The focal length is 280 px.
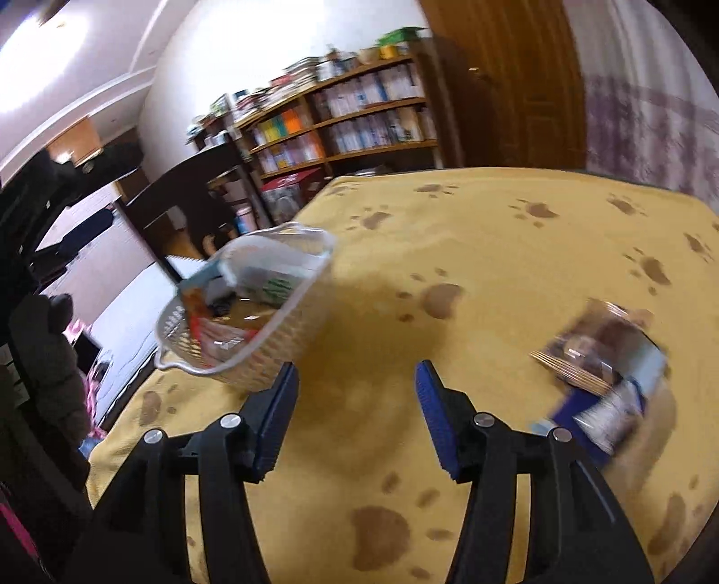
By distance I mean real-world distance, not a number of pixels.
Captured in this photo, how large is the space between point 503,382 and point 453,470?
12.6 centimetres

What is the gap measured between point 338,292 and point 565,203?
1.062 ft

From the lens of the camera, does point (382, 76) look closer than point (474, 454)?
No

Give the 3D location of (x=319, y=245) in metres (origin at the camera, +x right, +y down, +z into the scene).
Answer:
(-0.035, -0.046, 0.248)

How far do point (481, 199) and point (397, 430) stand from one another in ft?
1.035

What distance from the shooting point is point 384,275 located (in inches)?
11.20

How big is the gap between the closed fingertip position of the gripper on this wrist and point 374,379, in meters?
0.079

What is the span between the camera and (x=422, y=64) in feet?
3.489

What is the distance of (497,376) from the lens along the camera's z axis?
0.560 ft

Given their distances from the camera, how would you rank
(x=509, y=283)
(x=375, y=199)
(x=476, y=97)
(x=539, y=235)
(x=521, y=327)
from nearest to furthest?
(x=521, y=327) < (x=509, y=283) < (x=539, y=235) < (x=375, y=199) < (x=476, y=97)

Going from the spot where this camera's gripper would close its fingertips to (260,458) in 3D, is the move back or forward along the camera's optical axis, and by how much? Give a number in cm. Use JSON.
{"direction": "back", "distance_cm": 6.4}

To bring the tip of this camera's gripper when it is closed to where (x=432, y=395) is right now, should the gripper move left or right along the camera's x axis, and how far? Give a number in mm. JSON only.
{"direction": "right", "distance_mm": 26}

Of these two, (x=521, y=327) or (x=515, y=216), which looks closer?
(x=521, y=327)

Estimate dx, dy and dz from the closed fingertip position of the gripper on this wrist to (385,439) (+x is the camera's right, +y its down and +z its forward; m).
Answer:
(0.018, 0.059, 0.037)

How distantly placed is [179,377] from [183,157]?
13.869 ft

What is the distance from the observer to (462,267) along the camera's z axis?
10.18 inches

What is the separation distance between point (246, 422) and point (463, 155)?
180.5 centimetres

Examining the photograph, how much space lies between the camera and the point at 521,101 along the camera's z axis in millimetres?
1028

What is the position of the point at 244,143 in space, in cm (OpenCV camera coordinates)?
(-99.0, -134.1, 202.5)

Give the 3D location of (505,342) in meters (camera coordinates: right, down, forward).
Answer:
(0.113, 0.035, 0.187)

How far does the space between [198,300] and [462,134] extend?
5.622 feet

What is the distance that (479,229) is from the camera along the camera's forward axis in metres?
0.293

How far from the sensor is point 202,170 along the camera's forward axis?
0.641 m

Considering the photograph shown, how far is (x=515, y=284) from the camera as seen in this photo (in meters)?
0.222

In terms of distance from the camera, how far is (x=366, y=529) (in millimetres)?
122

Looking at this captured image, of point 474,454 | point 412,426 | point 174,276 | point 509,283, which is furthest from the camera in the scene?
point 174,276

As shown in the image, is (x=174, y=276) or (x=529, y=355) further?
(x=174, y=276)
